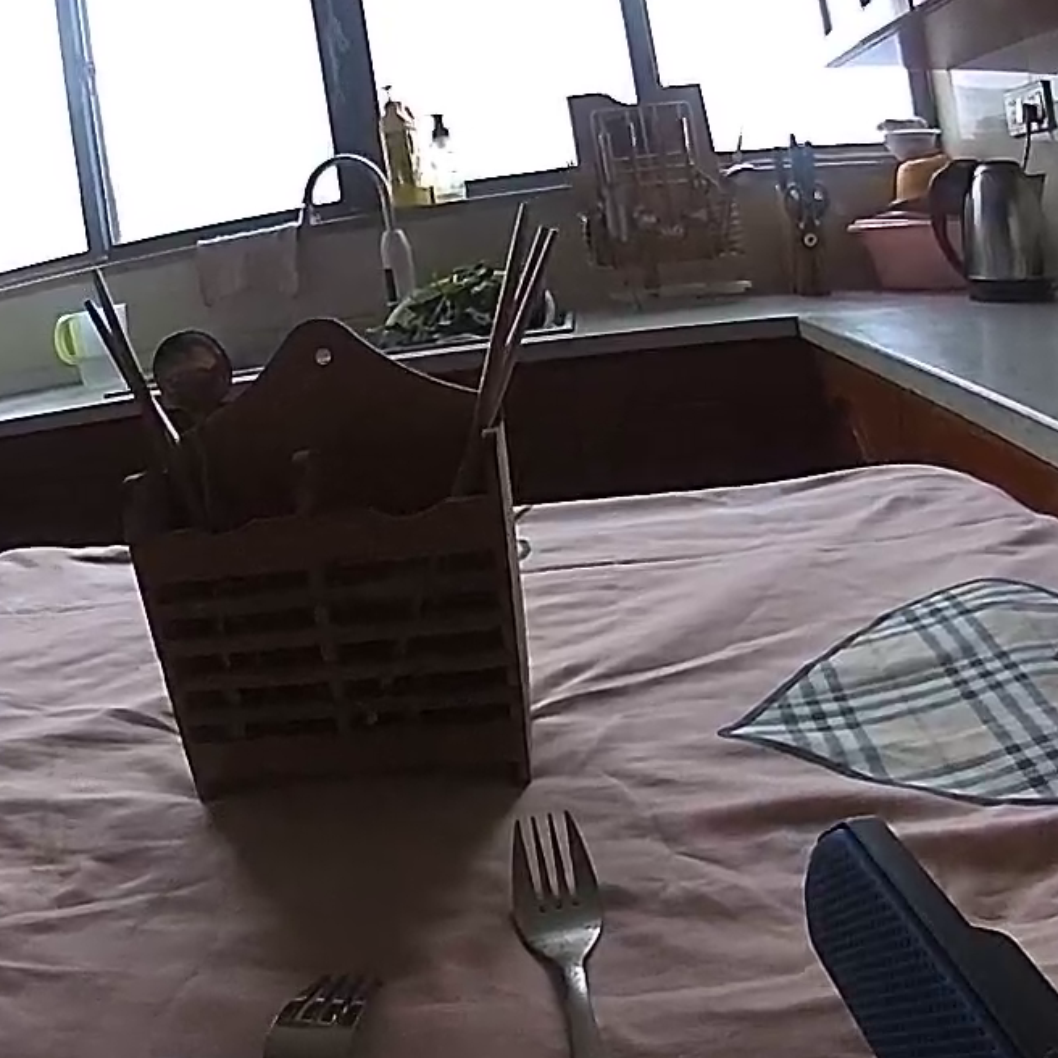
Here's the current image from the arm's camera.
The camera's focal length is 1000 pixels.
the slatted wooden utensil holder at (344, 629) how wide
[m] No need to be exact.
0.15 m.

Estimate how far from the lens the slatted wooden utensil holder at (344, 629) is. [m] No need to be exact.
0.38 m.

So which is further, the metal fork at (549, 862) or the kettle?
The kettle.

